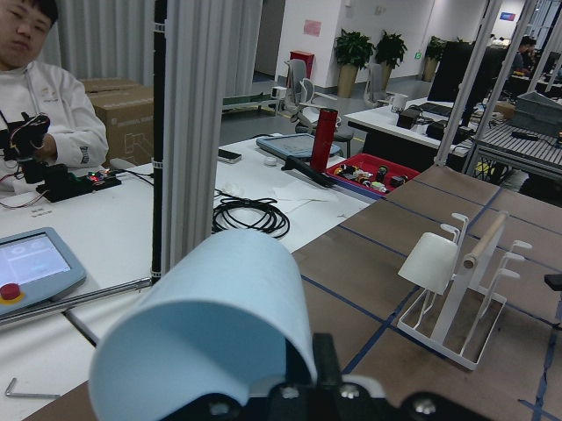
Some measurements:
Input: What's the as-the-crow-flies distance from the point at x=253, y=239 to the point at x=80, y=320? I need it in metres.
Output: Taking depth into account, the point at x=253, y=239 and the point at x=80, y=320 are 0.630 m apart.
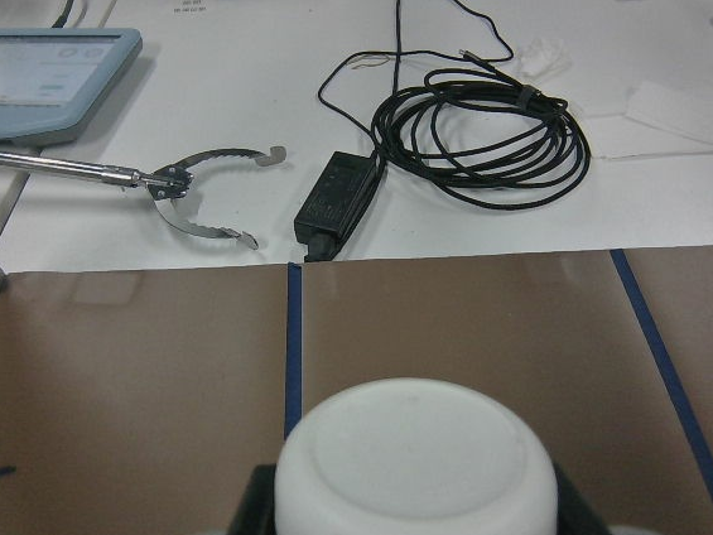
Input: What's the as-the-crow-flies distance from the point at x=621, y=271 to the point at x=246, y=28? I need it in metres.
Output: Taking depth into account, the point at x=621, y=271 and the point at x=246, y=28 are 0.626 m apart.
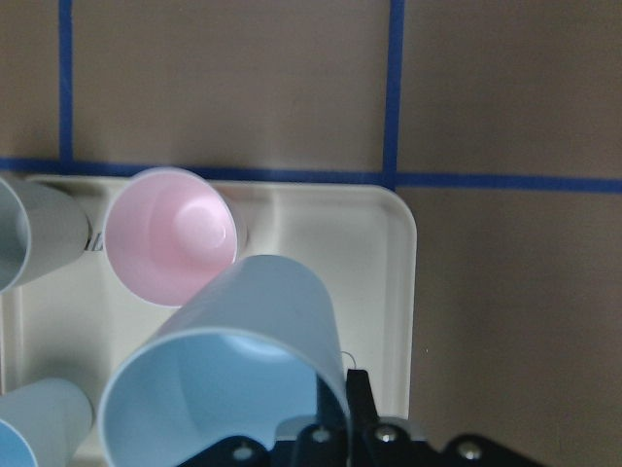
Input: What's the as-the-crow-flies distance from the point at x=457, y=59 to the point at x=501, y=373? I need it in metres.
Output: Taking depth into account, the point at x=457, y=59 and the point at x=501, y=373 are 0.231 m apart.
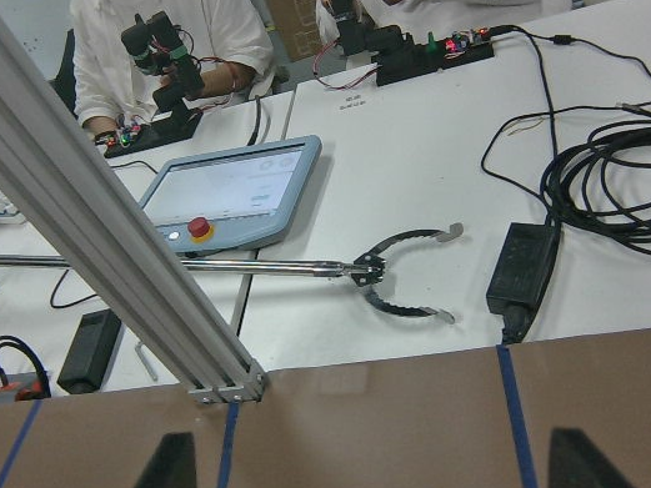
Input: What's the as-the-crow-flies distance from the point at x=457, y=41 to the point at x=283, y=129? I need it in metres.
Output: Taking depth into account, the point at x=457, y=41 and the point at x=283, y=129 are 0.330 m apart.
